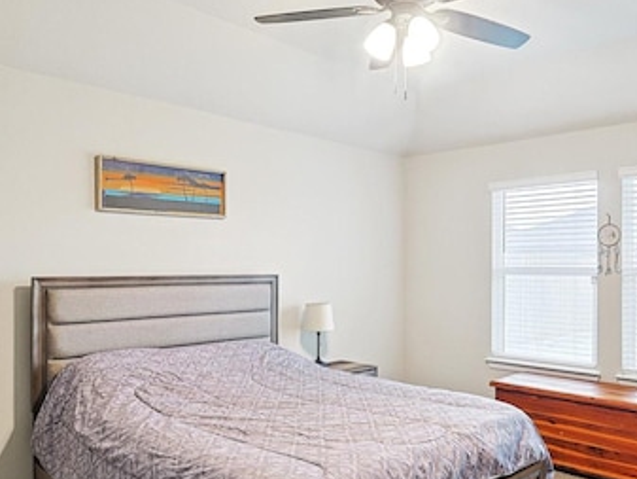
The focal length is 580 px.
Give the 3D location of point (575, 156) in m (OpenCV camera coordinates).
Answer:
(1.89, -0.60, 4.13)

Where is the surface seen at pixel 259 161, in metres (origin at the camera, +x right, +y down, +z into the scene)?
(-0.40, -0.54, 4.26)

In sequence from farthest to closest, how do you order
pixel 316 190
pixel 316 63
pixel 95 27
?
pixel 316 190
pixel 316 63
pixel 95 27

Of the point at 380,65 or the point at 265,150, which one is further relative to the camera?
the point at 265,150

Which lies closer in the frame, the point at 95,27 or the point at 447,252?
the point at 95,27

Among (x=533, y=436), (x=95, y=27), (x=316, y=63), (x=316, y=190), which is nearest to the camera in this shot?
(x=533, y=436)

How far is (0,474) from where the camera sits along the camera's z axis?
312cm

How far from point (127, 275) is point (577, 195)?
3134 millimetres

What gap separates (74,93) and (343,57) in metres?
1.62

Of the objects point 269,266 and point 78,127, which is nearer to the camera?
point 78,127

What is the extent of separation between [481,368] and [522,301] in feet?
2.18

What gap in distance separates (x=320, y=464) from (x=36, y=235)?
2.17 metres

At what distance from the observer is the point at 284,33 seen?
3.52 m

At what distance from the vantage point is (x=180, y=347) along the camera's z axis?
357cm

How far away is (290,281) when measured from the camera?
4409 millimetres

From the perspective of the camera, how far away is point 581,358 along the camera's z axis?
4090 millimetres

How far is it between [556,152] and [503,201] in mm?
594

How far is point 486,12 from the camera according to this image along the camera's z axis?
3081 millimetres

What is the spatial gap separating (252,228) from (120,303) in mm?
1106

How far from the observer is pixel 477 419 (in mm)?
2401

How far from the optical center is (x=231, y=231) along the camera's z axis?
161 inches

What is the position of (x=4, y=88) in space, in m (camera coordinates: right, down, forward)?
(-1.58, -0.76, 3.21)

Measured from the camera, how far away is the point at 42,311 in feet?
10.4
